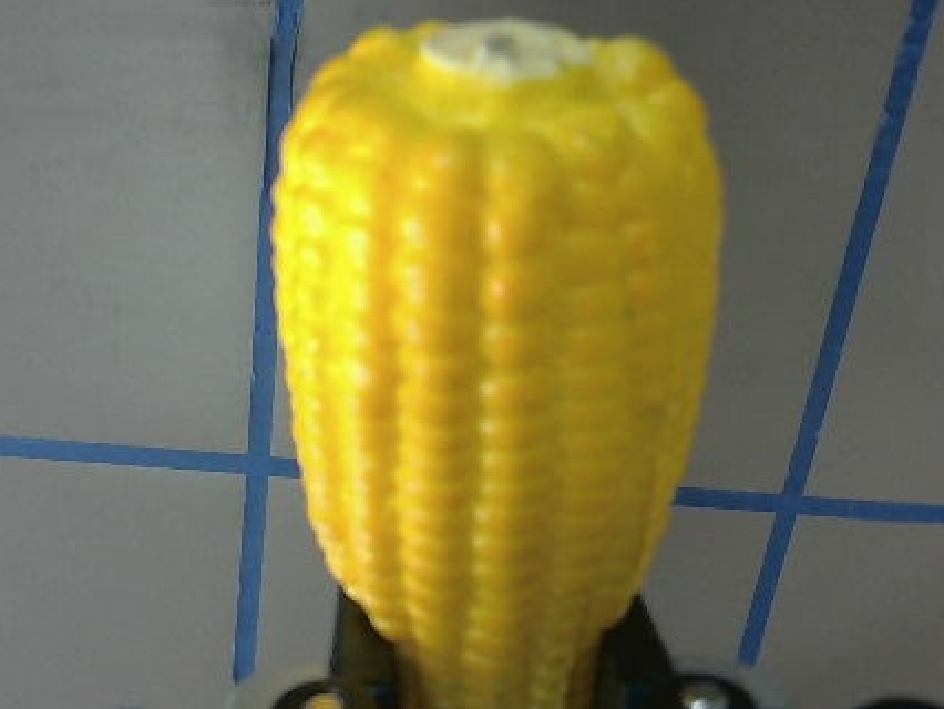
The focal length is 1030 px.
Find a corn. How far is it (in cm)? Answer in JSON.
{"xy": [495, 233], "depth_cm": 10.5}
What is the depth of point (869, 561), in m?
0.48
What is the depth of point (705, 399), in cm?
44.6
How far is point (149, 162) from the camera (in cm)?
40.4
